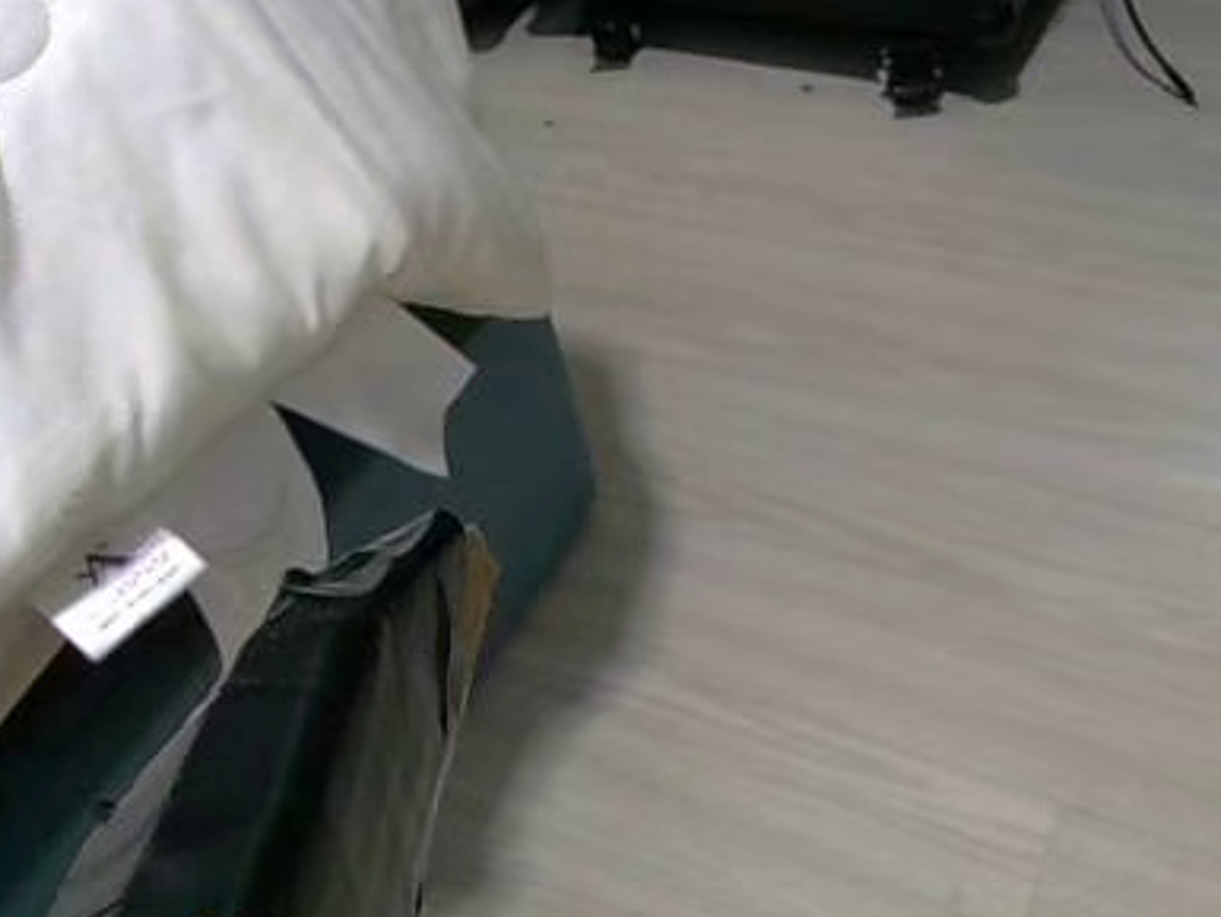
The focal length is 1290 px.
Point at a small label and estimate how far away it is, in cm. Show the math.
Pixel: (103, 598)
Opposite edges: (93, 551), (147, 617)
Size in pixels = √((147 - 93)² + (617 - 551)²) = 85 px
Actual size ≈ 2.3 cm
Distance = focal length · actual size / size in pixels = 1290 · 2.3 / 85 = 34.9 cm
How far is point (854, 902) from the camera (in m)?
0.62
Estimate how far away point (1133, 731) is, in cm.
66.0
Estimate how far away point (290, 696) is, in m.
0.07
